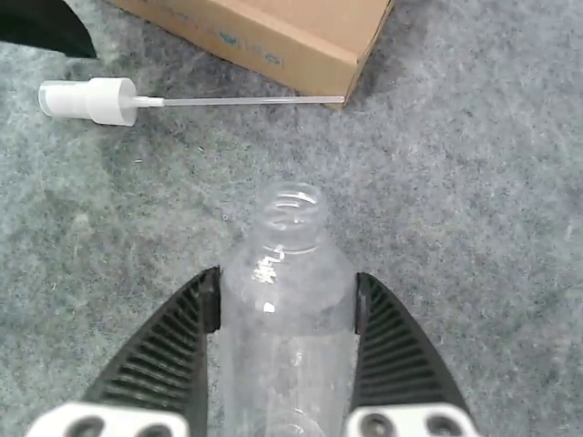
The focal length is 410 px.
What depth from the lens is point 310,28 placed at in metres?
0.169

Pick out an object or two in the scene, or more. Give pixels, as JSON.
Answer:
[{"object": "clear uncapped bottle", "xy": [287, 309]}]

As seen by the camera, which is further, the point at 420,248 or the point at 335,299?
the point at 420,248

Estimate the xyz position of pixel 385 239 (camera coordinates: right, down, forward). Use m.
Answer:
(0.046, 0.011, 0.221)

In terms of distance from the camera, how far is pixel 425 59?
0.232 metres

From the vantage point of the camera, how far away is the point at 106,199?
0.704ft

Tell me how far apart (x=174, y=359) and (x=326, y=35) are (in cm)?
13.7

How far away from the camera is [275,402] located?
5.99 inches

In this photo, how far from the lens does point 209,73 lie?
8.85 inches

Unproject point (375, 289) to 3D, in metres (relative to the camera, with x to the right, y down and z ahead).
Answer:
(0.023, 0.022, 0.128)

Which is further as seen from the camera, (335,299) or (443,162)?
(443,162)

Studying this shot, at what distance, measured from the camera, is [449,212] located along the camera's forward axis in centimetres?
22.4

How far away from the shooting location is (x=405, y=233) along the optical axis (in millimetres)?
222

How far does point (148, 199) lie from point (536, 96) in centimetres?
22.2

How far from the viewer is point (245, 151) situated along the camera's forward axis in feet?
0.726

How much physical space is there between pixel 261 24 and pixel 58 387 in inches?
7.77

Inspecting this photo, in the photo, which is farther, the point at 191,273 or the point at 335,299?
the point at 191,273

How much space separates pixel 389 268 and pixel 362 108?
8.9cm
